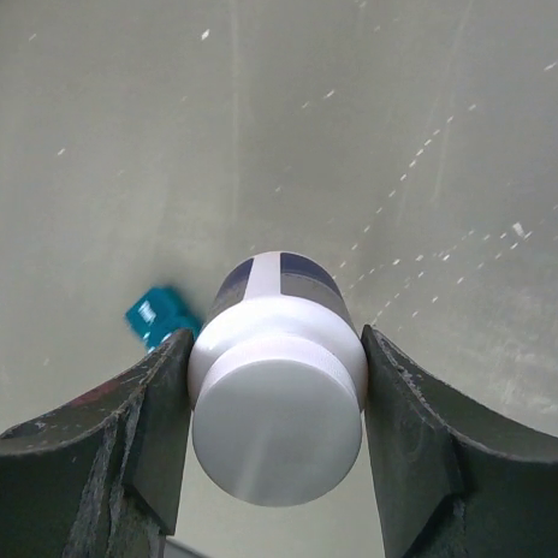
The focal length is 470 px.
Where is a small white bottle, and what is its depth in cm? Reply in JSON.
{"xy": [278, 370], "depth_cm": 10.2}
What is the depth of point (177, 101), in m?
0.374
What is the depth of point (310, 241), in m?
0.347
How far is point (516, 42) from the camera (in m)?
0.305
